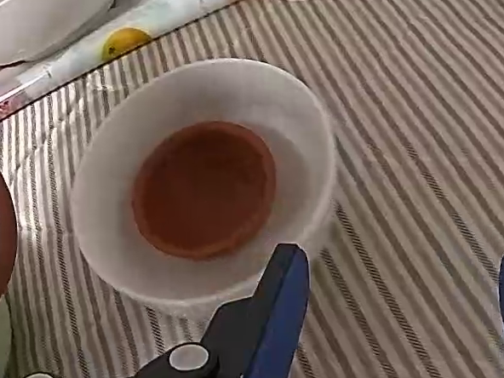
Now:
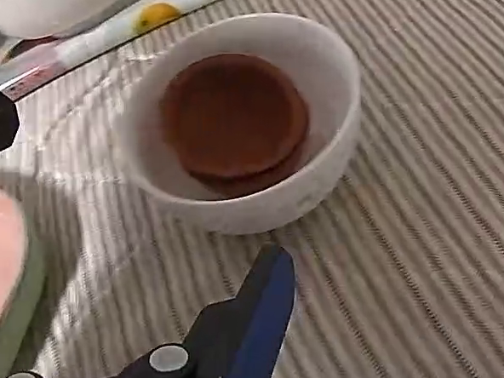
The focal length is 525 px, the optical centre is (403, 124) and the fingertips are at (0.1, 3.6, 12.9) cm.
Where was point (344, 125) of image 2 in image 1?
[324, 183]
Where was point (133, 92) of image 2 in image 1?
[99, 129]
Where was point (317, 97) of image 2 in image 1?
[297, 146]
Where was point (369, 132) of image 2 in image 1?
[350, 192]
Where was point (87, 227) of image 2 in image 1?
[52, 282]
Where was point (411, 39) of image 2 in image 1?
[402, 77]
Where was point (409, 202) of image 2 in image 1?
[394, 278]
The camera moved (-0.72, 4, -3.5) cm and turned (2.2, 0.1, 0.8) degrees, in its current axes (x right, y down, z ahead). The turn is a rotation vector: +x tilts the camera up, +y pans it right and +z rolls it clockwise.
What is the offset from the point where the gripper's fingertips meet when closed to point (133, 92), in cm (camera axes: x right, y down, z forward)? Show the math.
Match in image 1: (99, 129)
Lens distortion: too large to triangulate
Depth by eye ≈ 24.7 cm
Right of the camera ≈ -14.1 cm
Down from the camera ≈ -1.7 cm
Offset = (right, down, depth) - fingertips = (-14.1, -1.7, 24.7) - (0.1, 3.6, 12.9) = (-14.2, -5.3, 11.8) cm
Would closing now pinch that exact spot? no
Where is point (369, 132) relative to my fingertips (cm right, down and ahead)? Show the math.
Match in image 1: (350, 192)
Lens distortion: small
Corrected for the turn = (350, 192) rotated by (-2.2, -0.1, -0.8) degrees = (350, 213)
Shift in y = 213 - 132 = 81 px
Pixels from centre = 213 - 124 = 89 px
Depth = (focal length × move down - pixels from centre × move ahead) / shift = (525 × 4 - 89 × (-3.5)) / 81 = (2100 - (-311.5)) / 81 = 2411.5 / 81 = 29.8 cm
Right of the camera = (x - centre x) × depth / focal length = (369 - 403) × 29.8 / 525 = -1.9 cm
Down from the camera = (y - centre y) × depth / focal length = (132 - 124) × 29.8 / 525 = 0.5 cm
Offset = (right, down, depth) - fingertips = (-1.9, 0.5, 29.8) - (0.1, 3.6, 12.9) = (-2.0, -3.1, 16.9) cm
Would closing now pinch that exact spot? no
